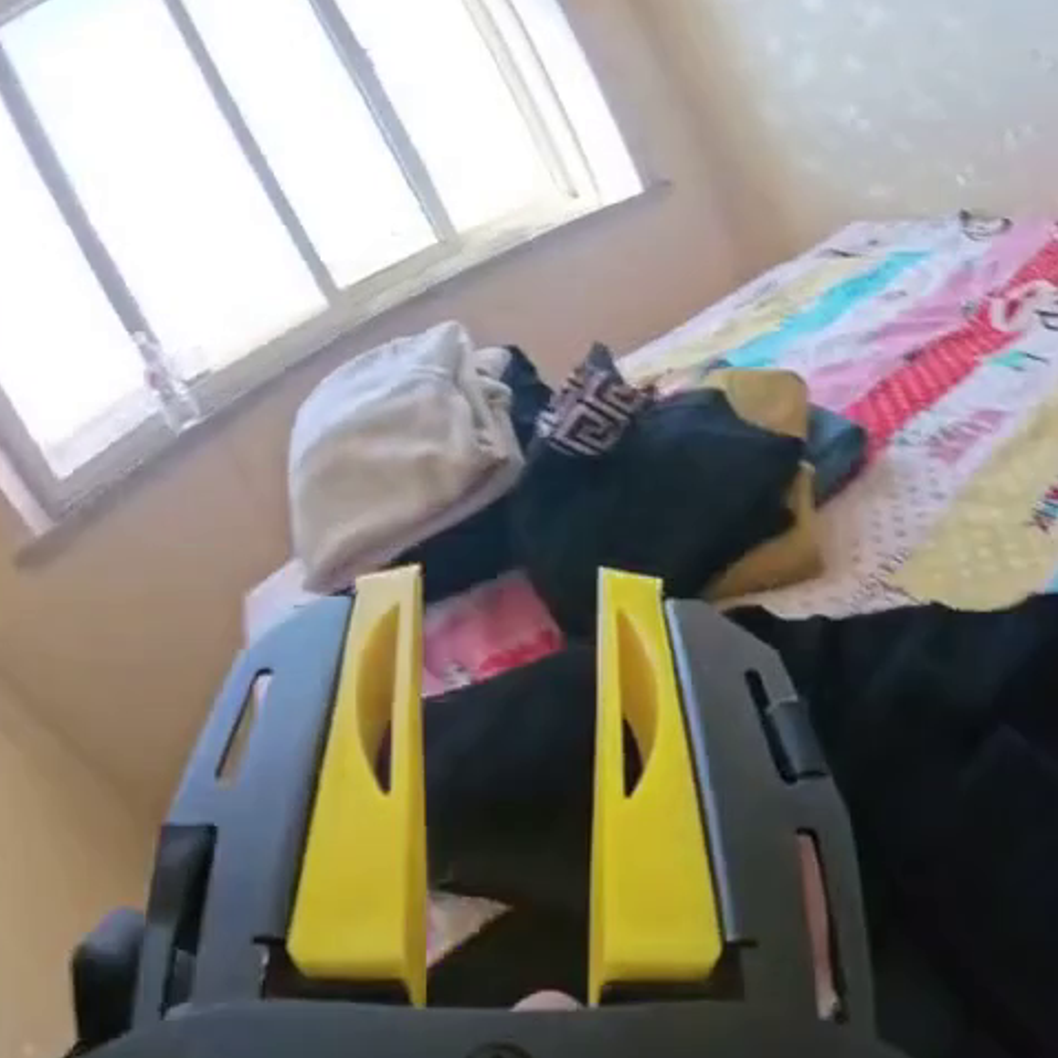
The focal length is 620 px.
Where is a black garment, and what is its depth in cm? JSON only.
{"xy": [692, 487], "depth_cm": 49.7}
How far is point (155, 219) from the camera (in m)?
1.195
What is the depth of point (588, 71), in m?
1.297
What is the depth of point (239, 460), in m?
1.414
